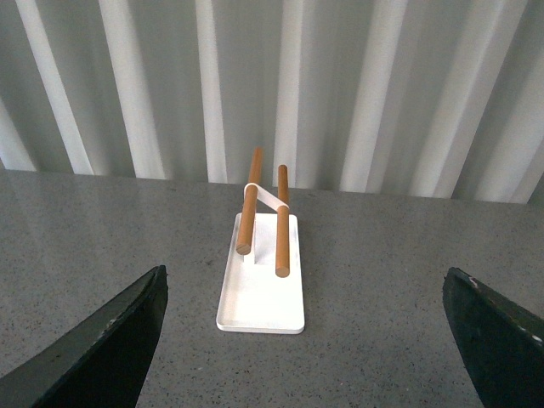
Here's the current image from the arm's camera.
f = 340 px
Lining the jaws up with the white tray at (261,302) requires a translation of 22 mm left and 260 mm down.
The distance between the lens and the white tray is 446 mm.
